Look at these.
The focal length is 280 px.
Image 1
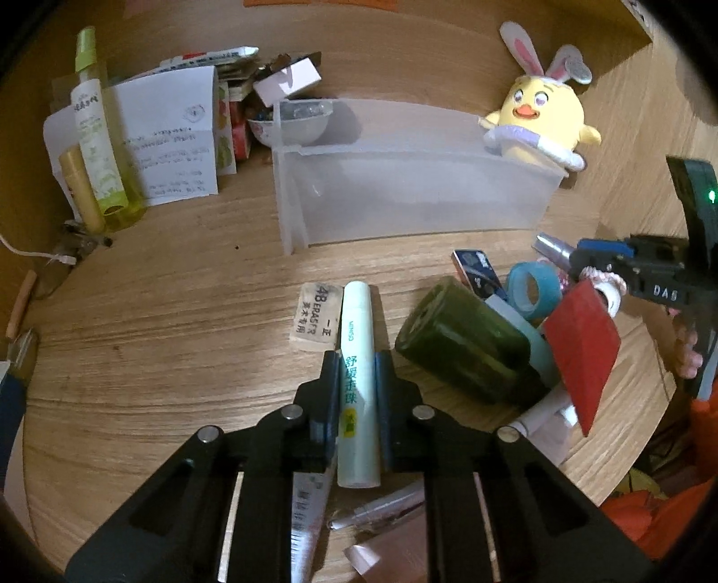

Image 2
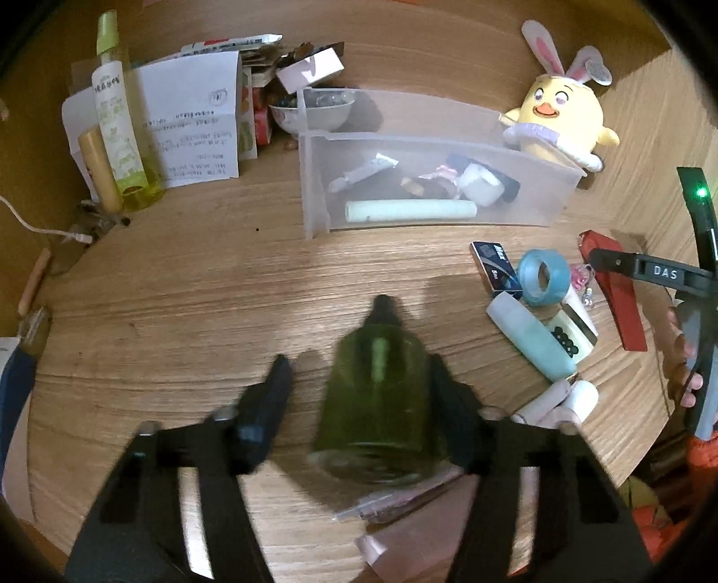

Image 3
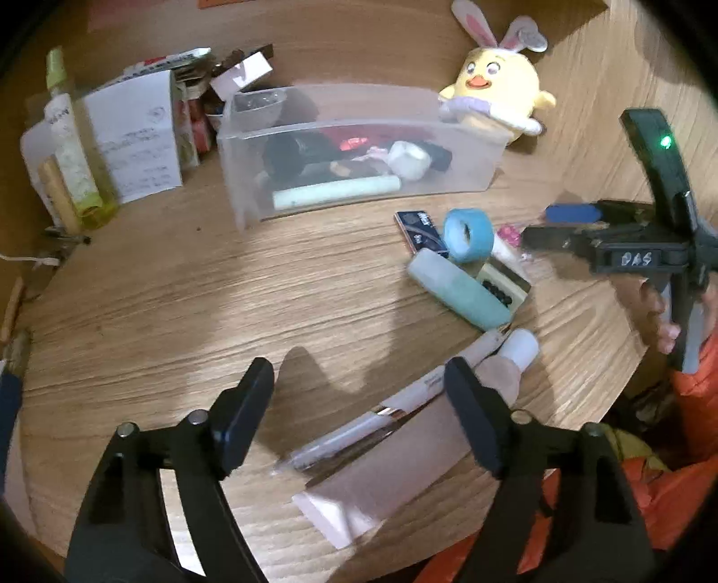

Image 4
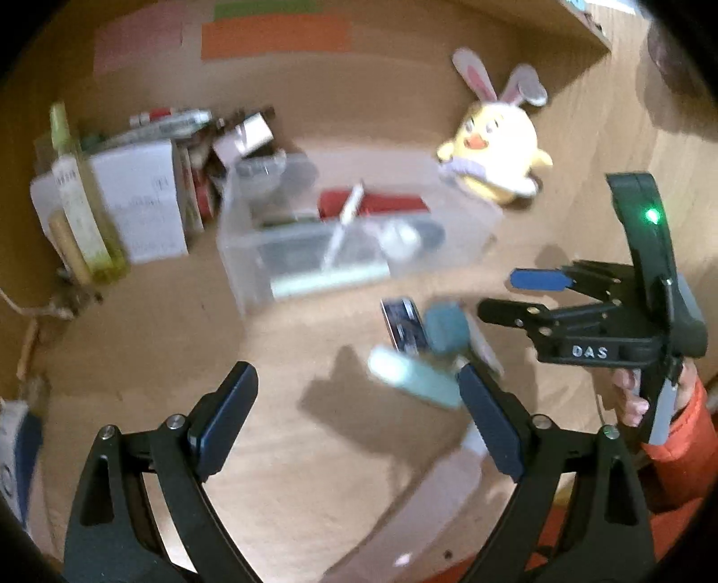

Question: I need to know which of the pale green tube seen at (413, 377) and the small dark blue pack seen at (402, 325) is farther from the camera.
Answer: small dark blue pack

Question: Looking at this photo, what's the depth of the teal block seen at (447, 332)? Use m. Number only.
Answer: 0.188

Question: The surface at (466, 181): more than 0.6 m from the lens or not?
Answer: No.

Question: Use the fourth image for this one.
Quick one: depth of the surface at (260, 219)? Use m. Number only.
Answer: 0.322

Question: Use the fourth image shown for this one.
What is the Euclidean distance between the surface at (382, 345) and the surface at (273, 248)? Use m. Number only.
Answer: 0.111

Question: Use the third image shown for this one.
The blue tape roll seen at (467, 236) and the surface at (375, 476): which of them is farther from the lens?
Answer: blue tape roll seen at (467, 236)

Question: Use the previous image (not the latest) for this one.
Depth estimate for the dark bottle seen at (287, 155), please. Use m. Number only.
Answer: 0.164

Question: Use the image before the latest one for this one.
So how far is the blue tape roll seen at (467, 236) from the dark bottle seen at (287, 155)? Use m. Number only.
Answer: 0.132

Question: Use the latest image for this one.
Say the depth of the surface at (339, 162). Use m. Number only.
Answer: 0.311

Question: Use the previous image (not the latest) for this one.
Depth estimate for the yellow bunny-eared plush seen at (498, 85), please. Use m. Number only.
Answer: 0.284

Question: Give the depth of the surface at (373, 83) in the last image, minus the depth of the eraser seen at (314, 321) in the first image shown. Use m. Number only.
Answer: 0.194

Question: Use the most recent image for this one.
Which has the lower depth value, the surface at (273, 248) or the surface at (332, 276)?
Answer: surface at (273, 248)

